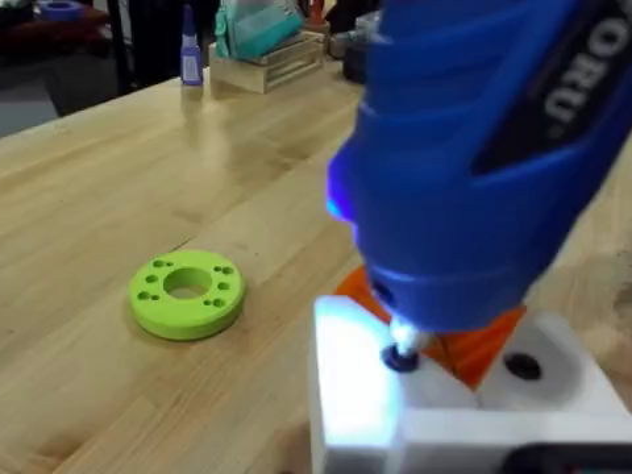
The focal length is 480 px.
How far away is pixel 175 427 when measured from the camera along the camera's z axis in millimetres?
302

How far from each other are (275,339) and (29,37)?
4.638 feet

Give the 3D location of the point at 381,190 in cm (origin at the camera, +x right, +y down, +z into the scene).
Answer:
(1.4, -1.0, 10.4)

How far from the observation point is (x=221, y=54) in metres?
0.718

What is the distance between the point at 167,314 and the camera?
351mm

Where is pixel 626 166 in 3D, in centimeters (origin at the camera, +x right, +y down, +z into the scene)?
(42.2, -9.6, 67.8)

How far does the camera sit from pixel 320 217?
0.506 meters

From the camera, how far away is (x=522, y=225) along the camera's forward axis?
0.103 m

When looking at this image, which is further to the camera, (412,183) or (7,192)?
(7,192)

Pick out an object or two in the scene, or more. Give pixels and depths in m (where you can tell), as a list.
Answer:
- holder (452, 408)
- lime disc (187, 295): 0.392 m

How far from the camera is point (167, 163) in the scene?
0.566m

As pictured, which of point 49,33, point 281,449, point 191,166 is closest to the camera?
point 281,449

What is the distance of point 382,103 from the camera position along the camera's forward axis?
100mm

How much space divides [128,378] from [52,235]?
7.59 inches

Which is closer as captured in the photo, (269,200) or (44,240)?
(44,240)

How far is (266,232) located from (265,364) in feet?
0.529

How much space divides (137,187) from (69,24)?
4.149 ft

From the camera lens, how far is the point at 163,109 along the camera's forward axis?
68.5cm
